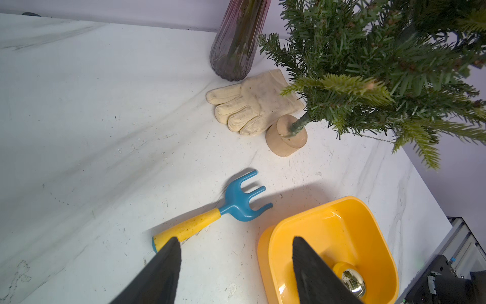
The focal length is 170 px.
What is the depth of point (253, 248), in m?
0.30
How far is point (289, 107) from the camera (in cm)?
45.0
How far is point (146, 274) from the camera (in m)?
0.07
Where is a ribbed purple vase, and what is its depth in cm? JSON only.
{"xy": [231, 55], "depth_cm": 36.8}
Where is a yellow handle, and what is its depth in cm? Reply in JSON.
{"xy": [189, 227], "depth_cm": 25.4}
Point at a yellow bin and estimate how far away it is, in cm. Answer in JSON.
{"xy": [338, 227], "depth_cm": 37.2}
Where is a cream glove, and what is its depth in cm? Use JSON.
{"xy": [252, 102], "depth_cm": 40.5}
